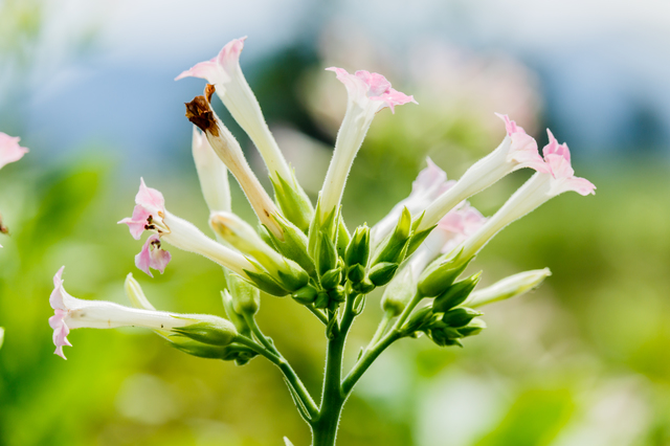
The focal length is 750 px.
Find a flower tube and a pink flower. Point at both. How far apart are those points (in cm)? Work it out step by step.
Flower tube: pixel (123, 317), depth ≈ 19.8 cm
Pink flower: pixel (59, 314), depth ≈ 18.9 cm
Difference in the image plane ≈ 1.4 cm
Depth difference = 19.8 - 18.9 = 0.9 cm
Total distance = √(difference in the image plane² + depth difference²) = √(1.4² + 0.9²) = 1.7 cm
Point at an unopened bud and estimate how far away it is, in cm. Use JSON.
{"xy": [509, 287], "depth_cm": 22.3}
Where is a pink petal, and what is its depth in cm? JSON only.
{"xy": [371, 88], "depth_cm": 20.0}
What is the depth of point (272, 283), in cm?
19.8
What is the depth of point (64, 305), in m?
0.189
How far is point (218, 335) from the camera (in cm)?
19.8
